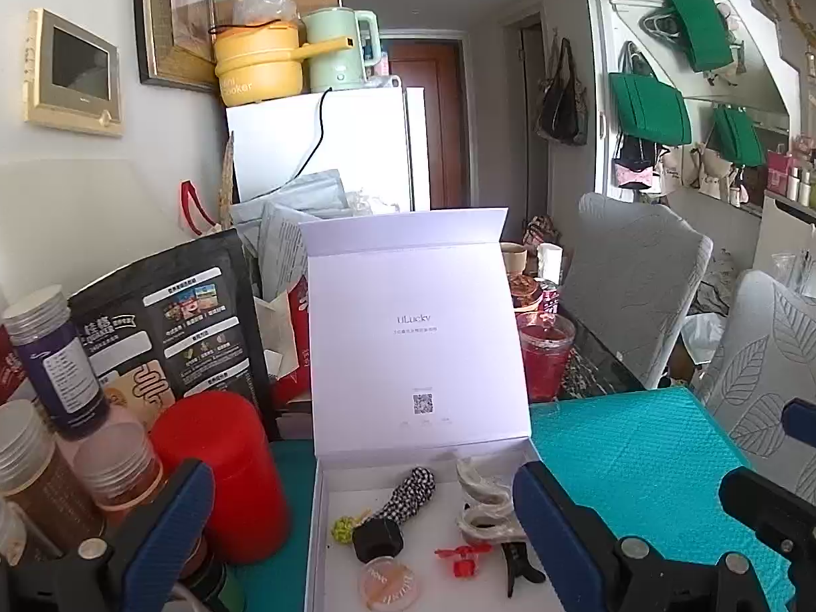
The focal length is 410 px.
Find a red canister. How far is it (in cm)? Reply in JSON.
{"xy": [218, 428], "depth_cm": 31.0}
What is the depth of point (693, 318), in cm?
142.9
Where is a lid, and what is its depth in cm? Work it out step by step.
Position in the image: (415, 350)
Endpoints: (401, 213), (423, 447)
Size in the image = √((423 - 401)² + (447 - 213)²) = 235 px
Physical size ≈ 24.4 cm
Distance = focal length × physical size / size in the image = 410 × 24.4 / 235 = 42.6 cm
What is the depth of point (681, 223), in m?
0.671
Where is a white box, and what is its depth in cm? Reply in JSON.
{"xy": [422, 274], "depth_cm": 44.3}
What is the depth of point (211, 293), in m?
0.397
